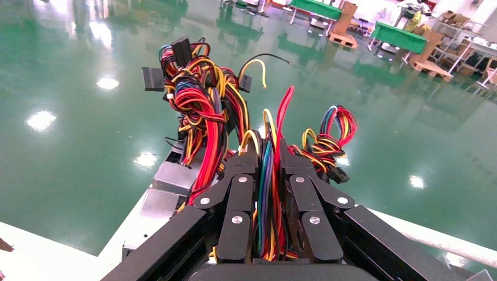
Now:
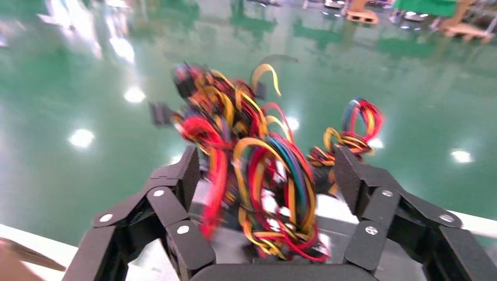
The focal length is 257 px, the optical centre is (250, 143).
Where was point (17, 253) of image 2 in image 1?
out of view
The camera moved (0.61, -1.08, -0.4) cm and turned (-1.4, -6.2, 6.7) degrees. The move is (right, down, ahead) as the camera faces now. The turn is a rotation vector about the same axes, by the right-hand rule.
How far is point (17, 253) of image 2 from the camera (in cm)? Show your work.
In image 1: out of view, so can't triangulate
Estimated depth: about 27.1 cm
